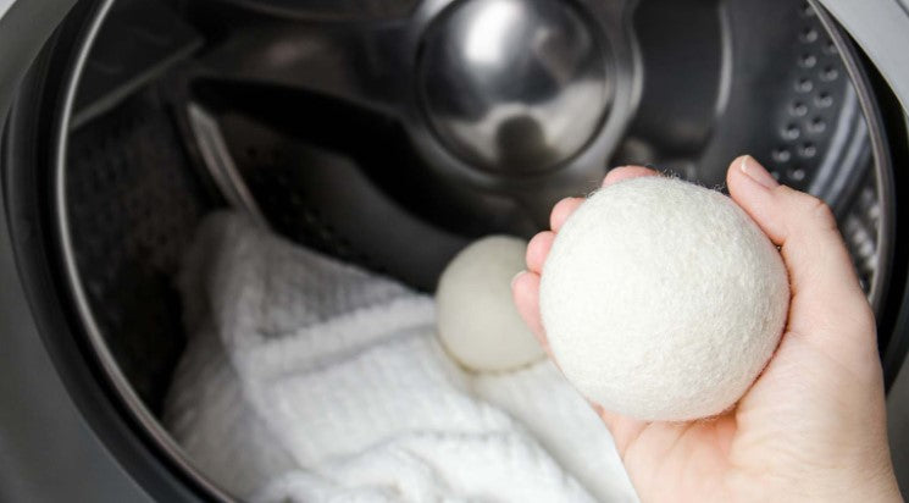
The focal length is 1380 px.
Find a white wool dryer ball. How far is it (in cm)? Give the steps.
Location: (661, 299)
Edge pixels: (561, 228), (761, 368)
Apparent size = √((761 − 561)² + (368 − 228)²) = 244 px
Real size ≈ 7.1 cm
Distance = focal length × real size / apparent size = 1380 × 7.1 / 244 = 40.2 cm
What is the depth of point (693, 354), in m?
0.40
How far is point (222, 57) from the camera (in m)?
0.59
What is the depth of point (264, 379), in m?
0.56
